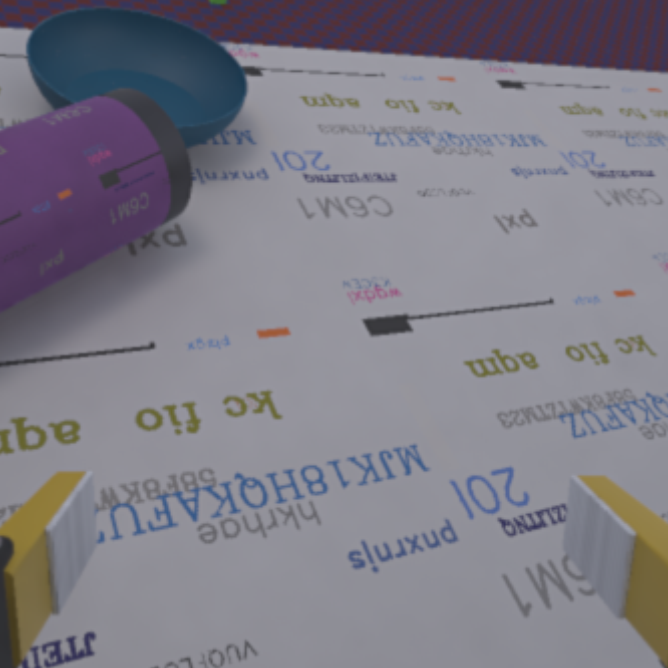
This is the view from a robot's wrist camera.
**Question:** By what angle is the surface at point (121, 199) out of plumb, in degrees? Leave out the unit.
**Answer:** 24

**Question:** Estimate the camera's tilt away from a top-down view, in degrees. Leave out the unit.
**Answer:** 46

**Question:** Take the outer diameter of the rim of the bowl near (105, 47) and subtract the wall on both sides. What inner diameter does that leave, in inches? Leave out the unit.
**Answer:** 4.8

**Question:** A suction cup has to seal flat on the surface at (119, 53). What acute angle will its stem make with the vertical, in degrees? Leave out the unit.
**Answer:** 45

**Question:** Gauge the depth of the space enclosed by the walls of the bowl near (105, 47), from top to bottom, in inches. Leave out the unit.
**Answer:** 1.1

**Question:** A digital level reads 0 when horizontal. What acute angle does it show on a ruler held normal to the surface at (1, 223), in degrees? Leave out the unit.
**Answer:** 44

